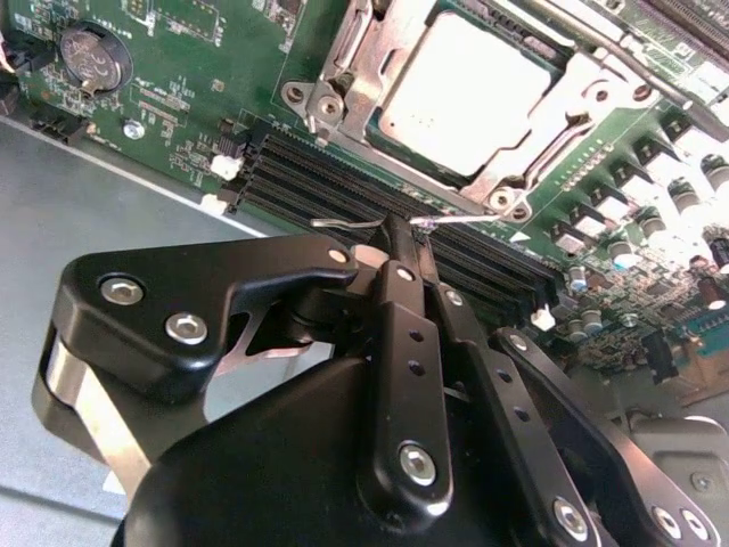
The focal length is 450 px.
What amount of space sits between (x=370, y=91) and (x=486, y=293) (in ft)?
0.36

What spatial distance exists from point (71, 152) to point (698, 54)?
21.9 centimetres

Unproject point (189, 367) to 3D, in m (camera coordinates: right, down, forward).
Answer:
(-0.026, 0.015, 0.067)

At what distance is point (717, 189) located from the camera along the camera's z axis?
0.479ft

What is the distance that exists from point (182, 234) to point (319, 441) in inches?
5.42

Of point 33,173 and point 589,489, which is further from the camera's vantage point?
point 33,173

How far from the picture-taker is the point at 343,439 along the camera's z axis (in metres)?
0.07

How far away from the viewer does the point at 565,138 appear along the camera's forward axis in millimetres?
144

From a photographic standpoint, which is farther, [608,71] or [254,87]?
[254,87]

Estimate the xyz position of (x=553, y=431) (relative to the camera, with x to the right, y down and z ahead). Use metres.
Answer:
(0.042, 0.036, 0.100)

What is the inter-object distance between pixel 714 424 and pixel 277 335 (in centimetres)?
19.2

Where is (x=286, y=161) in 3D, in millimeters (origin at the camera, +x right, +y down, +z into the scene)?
(-29, -42, 172)

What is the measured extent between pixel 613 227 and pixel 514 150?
57mm

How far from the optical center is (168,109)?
0.549 feet

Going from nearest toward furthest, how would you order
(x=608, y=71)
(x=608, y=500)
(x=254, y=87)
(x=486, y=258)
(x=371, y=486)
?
(x=371, y=486) < (x=608, y=500) < (x=608, y=71) < (x=254, y=87) < (x=486, y=258)

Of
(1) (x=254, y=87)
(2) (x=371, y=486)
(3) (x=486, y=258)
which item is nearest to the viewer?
(2) (x=371, y=486)

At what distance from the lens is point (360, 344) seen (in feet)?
0.32

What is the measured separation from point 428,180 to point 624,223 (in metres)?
0.08

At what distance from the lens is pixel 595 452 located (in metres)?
0.09

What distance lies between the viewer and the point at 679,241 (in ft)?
0.57

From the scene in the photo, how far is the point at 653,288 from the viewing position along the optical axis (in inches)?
7.57

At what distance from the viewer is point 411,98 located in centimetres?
14.1

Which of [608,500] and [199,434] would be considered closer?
[199,434]
